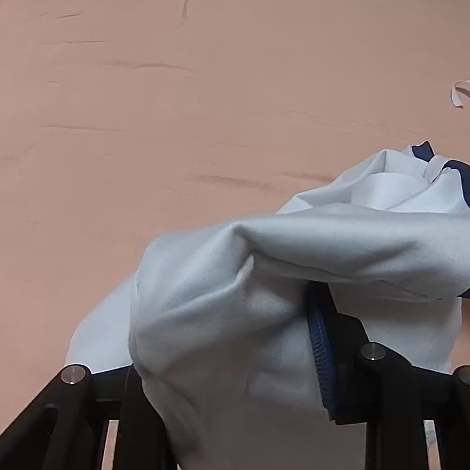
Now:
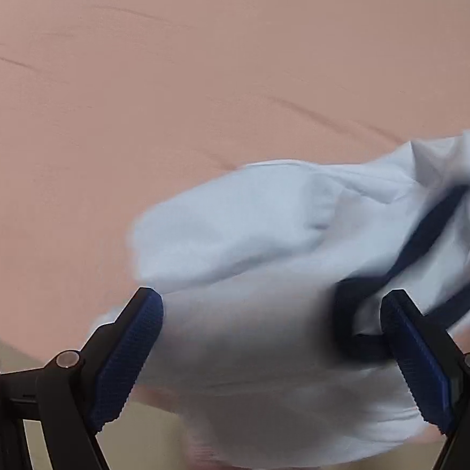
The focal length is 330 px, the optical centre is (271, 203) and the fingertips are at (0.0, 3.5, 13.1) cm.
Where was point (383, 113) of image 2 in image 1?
[314, 154]
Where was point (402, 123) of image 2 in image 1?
[336, 158]
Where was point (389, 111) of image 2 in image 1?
[319, 151]
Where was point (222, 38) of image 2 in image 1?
[150, 129]
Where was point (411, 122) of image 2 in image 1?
[346, 154]
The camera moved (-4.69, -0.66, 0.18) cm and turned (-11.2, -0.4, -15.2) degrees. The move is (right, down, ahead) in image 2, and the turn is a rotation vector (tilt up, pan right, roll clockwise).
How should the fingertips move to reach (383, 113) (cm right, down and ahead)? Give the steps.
Same point in image 1: (314, 154)
Lens distortion: too large to triangulate
Depth by eye ≈ 30.8 cm
Right of the camera ≈ 11.3 cm
Down from the camera ≈ -9.1 cm
From the fingertips = (right, down, depth) - fingertips = (11.3, -9.1, 30.8) - (0.0, 3.5, 13.1) = (11.3, -12.6, 17.7) cm
Would closing now pinch that exact spot? no
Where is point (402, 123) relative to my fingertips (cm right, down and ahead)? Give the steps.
Same point in image 1: (336, 158)
Lens distortion: too large to triangulate
Depth by eye ≈ 31.0 cm
Right of the camera ≈ 13.4 cm
Down from the camera ≈ -8.1 cm
From the fingertips = (right, down, depth) - fingertips = (13.4, -8.1, 31.0) - (0.0, 3.5, 13.1) = (13.4, -11.6, 17.9) cm
Would closing now pinch that exact spot? no
